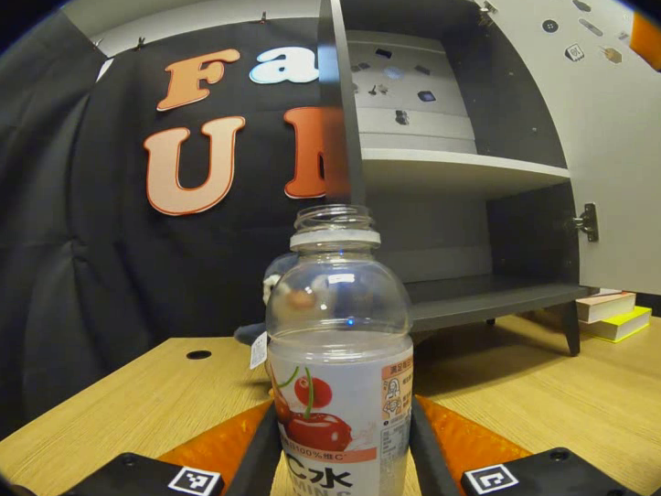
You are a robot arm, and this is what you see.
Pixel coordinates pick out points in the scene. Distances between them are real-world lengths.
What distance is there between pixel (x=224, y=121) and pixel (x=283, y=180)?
roughly 28.6 centimeters

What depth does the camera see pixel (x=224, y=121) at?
roughly 73.1 centimeters

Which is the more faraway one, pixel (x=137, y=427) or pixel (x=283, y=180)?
pixel (x=283, y=180)

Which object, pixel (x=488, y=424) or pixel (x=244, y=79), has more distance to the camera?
pixel (x=244, y=79)

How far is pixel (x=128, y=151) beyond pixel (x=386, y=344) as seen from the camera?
roughly 61.5 centimeters

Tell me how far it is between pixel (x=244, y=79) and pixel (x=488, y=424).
roughly 110.3 centimeters

